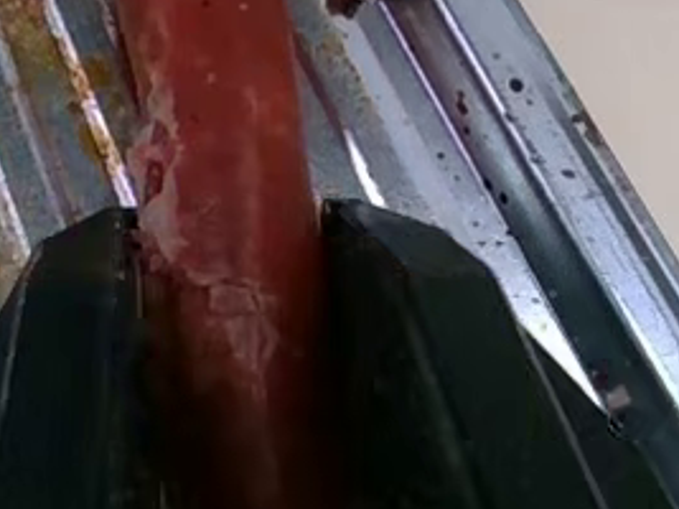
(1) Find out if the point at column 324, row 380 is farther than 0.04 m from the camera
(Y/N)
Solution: Y.
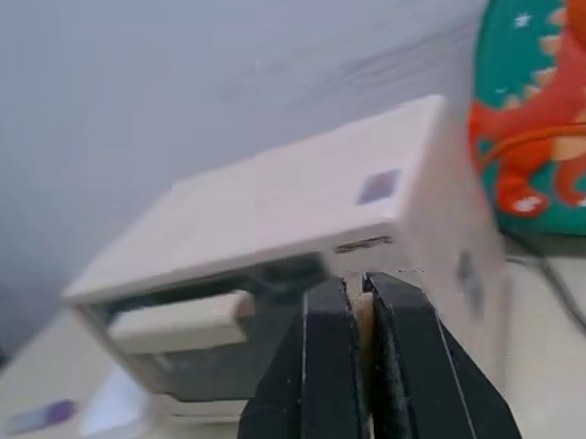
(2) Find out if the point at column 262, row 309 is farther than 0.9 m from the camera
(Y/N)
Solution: N.
